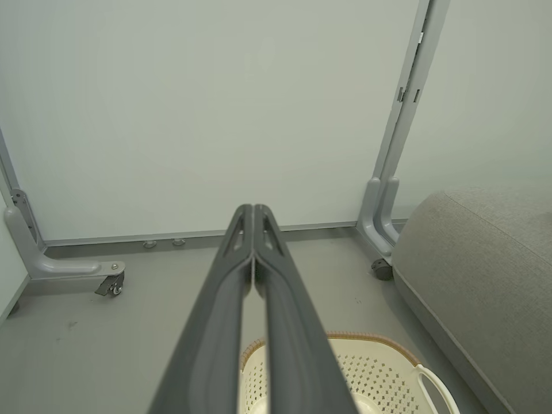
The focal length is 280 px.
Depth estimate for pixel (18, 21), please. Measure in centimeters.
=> 45.3 centimeters, roughly.
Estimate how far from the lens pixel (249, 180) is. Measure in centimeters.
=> Close to 77.5 centimeters.
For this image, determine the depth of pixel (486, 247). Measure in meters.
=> Around 0.514 meters.
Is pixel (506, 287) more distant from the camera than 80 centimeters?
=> no
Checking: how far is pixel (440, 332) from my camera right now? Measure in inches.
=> It's roughly 23.5 inches from the lens.
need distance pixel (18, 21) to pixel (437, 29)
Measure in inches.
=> About 36.3 inches, straight-line.
